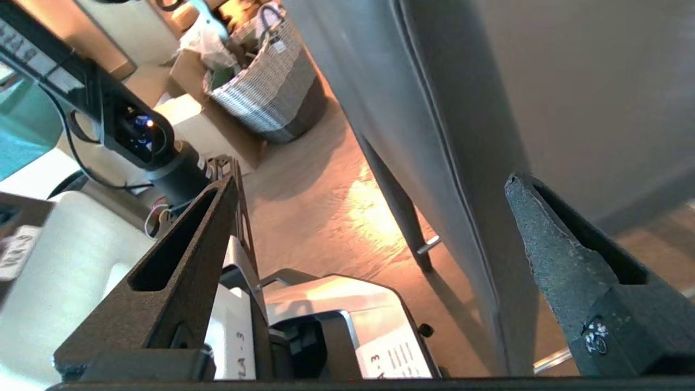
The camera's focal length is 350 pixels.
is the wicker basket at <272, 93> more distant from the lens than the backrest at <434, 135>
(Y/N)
Y
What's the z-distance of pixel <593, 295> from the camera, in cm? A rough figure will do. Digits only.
8
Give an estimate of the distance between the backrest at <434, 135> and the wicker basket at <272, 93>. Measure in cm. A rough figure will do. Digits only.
111
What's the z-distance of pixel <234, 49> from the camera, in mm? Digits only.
1196
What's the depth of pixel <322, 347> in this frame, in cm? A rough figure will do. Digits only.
60
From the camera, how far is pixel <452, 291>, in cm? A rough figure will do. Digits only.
81
